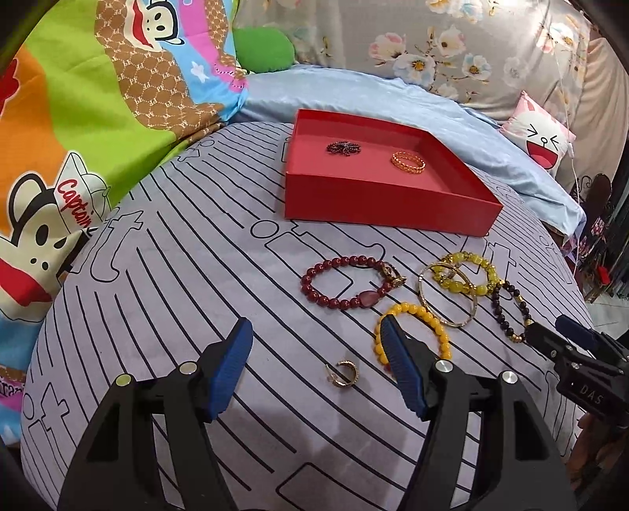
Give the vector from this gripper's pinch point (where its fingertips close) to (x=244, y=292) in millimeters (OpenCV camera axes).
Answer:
(-51, -8, 38)

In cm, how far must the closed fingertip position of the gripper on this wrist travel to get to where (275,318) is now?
4.0

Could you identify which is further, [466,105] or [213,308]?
[466,105]

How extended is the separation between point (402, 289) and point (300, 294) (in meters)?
0.082

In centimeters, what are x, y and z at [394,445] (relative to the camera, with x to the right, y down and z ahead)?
(4.7, 11.3, 10.5)

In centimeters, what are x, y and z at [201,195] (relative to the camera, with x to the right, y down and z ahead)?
(-12.4, -6.6, 23.9)

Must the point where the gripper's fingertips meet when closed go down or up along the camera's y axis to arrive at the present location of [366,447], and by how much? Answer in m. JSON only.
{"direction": "down", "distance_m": 0.076}

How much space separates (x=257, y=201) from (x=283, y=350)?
0.515ft

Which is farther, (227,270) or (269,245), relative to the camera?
(269,245)

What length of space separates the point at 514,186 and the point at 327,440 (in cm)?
69.9

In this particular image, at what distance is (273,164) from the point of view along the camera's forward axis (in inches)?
11.81

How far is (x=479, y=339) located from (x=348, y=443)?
0.134 m

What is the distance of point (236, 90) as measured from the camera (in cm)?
45.0

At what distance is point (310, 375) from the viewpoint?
13.6 centimetres

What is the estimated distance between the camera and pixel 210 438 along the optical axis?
0.099 meters

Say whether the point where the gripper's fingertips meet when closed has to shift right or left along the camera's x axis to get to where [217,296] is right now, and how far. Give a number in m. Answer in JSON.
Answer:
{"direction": "left", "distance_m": 0.070}

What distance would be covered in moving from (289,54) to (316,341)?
1.235 m

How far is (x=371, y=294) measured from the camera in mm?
175

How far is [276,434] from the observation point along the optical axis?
10.8 centimetres

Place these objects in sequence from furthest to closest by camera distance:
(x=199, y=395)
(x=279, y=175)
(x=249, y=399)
(x=279, y=175)
(x=249, y=399)
(x=199, y=395)

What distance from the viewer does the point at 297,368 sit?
13.8 cm

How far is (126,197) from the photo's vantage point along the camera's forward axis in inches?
8.78

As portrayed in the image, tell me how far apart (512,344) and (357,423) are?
160 millimetres

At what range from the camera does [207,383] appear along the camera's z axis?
0.068 meters

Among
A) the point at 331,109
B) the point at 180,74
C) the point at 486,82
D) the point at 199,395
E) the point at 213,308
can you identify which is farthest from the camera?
the point at 486,82

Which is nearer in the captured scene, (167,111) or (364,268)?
(364,268)

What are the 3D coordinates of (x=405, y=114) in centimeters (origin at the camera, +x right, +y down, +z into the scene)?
(22.3, -34.9, 49.6)
